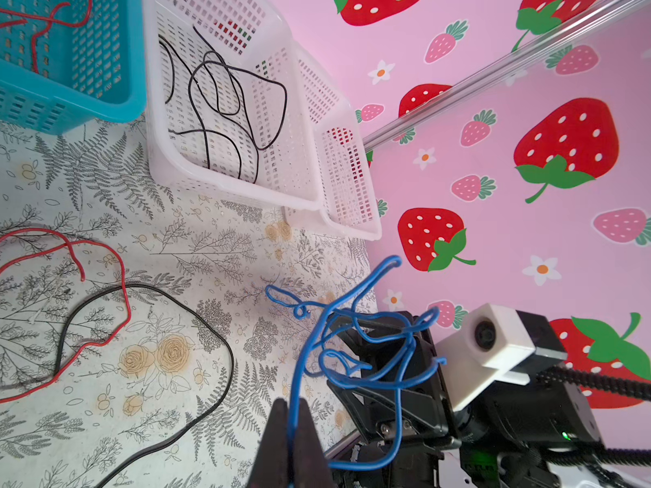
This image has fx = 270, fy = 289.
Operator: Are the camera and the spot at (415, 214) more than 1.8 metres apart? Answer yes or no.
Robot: No.
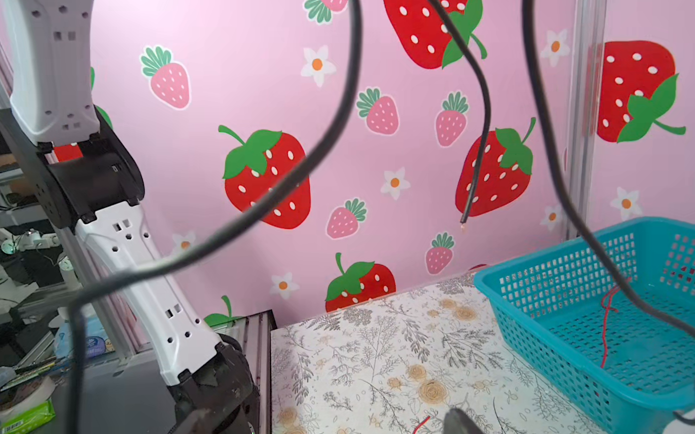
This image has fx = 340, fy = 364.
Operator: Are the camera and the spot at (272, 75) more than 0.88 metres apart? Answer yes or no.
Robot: No.
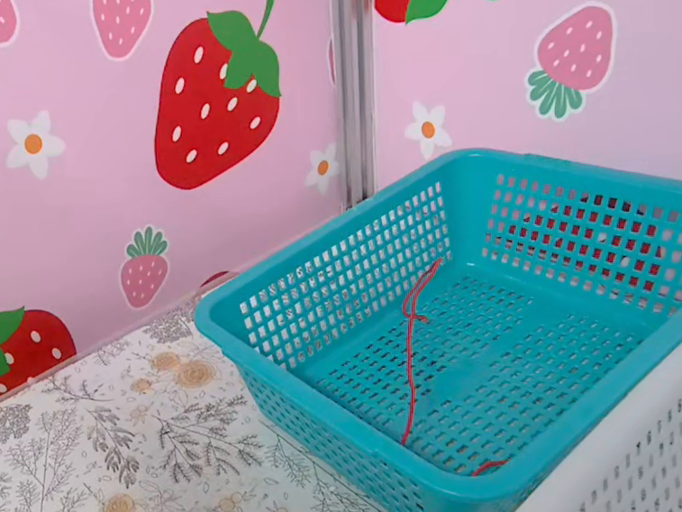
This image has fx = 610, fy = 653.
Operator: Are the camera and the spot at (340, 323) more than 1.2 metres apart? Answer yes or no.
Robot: No.
